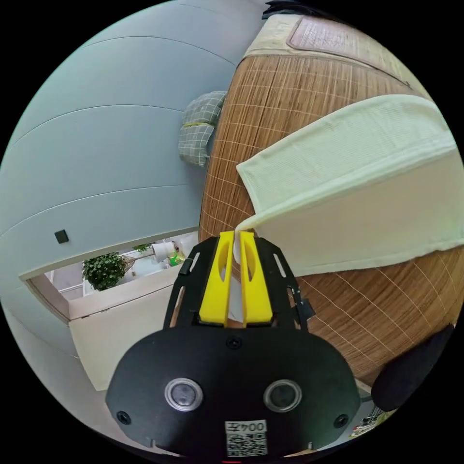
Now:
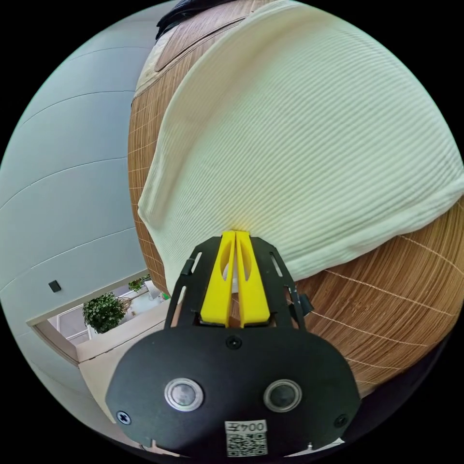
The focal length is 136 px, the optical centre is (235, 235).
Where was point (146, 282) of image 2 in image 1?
[154, 245]
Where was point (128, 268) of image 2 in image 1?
[151, 227]
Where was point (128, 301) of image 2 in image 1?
[131, 261]
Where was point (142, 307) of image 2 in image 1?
[143, 269]
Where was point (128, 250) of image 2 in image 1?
[157, 208]
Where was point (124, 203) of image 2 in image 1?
[166, 158]
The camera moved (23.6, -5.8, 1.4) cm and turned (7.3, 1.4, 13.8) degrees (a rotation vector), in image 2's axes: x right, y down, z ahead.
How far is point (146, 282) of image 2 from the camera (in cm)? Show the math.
Same point in image 1: (154, 245)
Lens distortion: too large to triangulate
Depth by eye ≈ 214.9 cm
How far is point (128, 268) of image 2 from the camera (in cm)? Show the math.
Same point in image 1: (151, 227)
Lens distortion: too large to triangulate
Depth by eye ≈ 94.9 cm
